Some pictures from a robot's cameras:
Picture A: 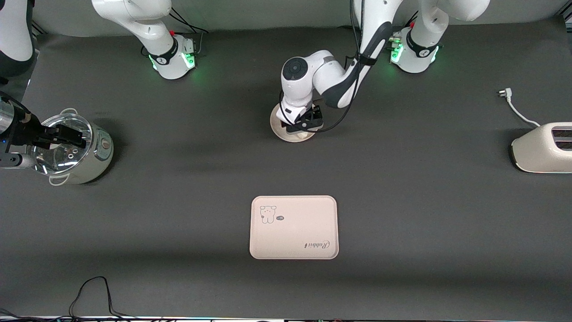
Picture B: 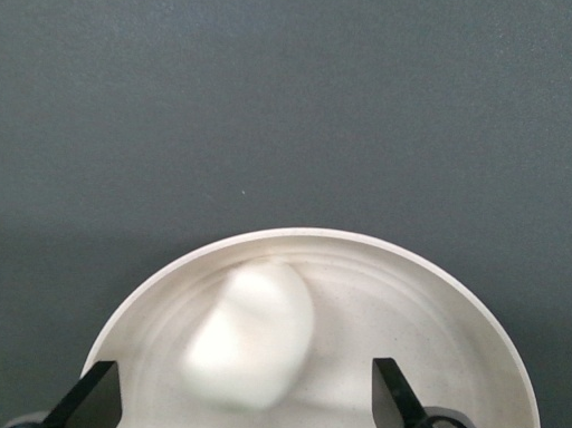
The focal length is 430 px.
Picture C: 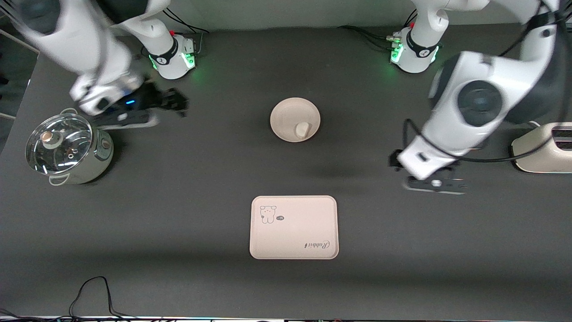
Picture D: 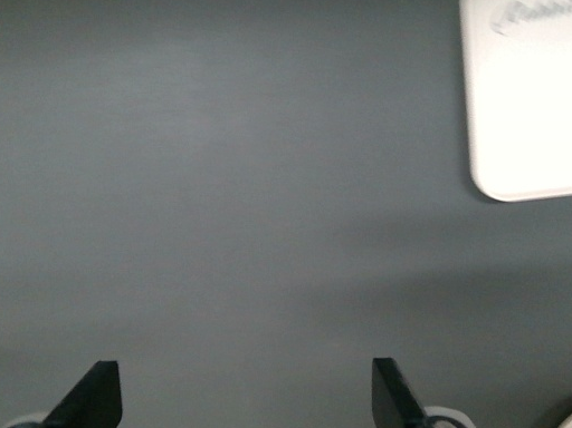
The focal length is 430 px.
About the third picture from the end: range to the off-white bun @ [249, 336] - 189 millimeters.
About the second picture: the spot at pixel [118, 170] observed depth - 191 millimeters.
